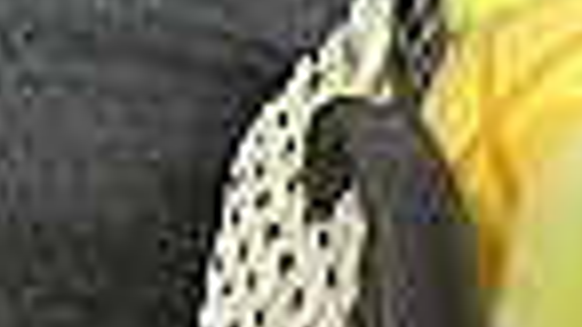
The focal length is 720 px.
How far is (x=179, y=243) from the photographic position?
318 mm

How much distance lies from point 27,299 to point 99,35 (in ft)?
0.42

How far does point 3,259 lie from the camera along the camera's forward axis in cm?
28.7

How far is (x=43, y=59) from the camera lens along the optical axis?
0.32m

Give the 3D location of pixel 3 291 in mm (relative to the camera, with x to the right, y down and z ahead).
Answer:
(-117, 52, 283)

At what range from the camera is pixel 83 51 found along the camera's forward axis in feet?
1.09

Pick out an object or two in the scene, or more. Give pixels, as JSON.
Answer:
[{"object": "basket", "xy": [275, 315]}]

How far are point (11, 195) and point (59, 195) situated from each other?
20mm

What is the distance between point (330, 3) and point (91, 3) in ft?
0.43

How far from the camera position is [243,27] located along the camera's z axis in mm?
371

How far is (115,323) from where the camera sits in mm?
295

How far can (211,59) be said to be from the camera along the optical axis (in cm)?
35.7

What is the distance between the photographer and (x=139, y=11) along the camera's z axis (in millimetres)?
351

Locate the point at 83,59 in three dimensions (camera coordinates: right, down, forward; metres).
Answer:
(-0.098, -0.049, 0.331)
